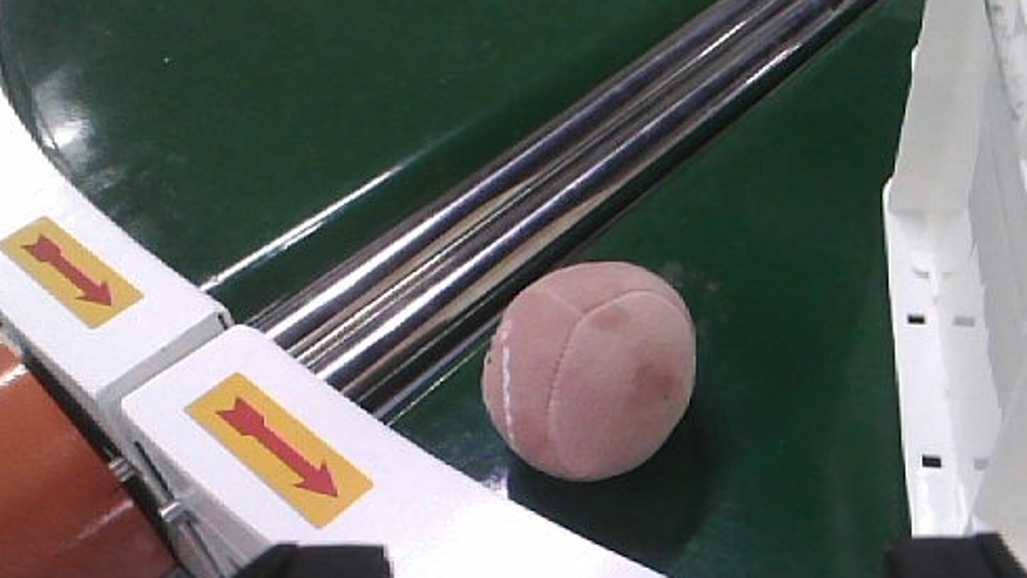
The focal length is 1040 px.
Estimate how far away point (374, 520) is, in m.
0.365
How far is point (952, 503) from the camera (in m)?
0.389
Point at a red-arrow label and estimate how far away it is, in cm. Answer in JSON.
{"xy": [246, 419], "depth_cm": 39.7}
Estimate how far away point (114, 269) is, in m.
0.456
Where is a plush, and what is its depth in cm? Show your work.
Pixel: (590, 359)
Endpoints: (588, 264), (588, 480)
Span in the image = 480 − 264 = 216 px
Physical span ≈ 8.0 cm
Distance = focal length × physical span ÷ span in the image = 1040 × 8.0 ÷ 216 = 38.5 cm
